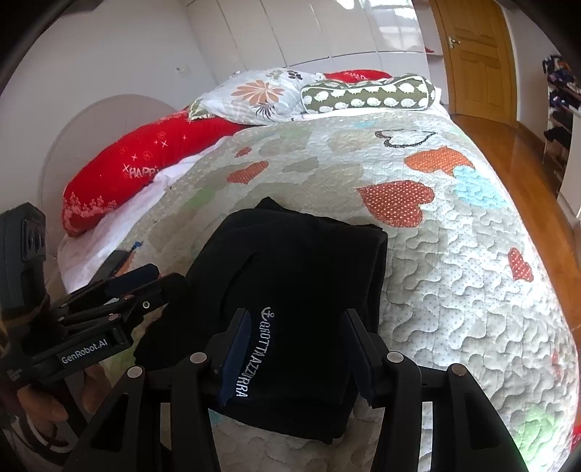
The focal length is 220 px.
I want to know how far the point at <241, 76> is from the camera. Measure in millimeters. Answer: 690 millimeters
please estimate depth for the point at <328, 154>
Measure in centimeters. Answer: 37.5 centimeters
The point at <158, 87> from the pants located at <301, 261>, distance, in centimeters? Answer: 221.1 centimeters
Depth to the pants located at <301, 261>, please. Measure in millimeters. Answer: 167 millimeters
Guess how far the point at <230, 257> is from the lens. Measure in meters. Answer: 0.193 meters
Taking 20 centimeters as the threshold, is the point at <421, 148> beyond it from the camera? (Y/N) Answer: Y
